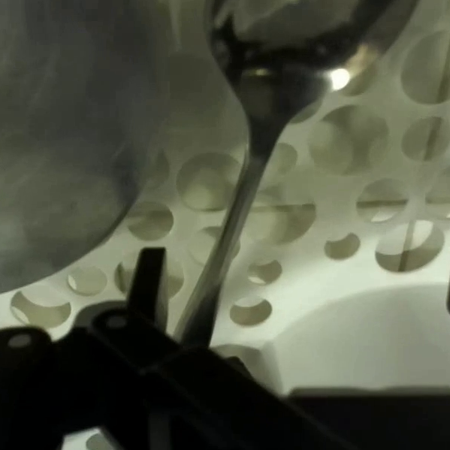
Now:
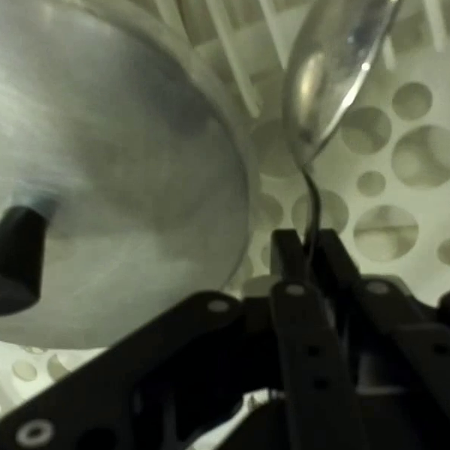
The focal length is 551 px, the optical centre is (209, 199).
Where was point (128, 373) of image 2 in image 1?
on the gripper
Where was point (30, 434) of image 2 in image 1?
on the gripper
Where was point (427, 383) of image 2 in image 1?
on the gripper
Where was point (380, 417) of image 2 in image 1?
on the gripper
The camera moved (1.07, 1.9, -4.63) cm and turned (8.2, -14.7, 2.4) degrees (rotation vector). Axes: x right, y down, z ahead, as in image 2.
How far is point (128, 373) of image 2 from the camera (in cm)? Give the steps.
Same point in image 1: it moves with the camera, so can't triangulate
Depth ≈ 9.8 cm
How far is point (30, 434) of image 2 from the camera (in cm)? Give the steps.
Same point in image 1: it moves with the camera, so can't triangulate
Depth ≈ 8.4 cm
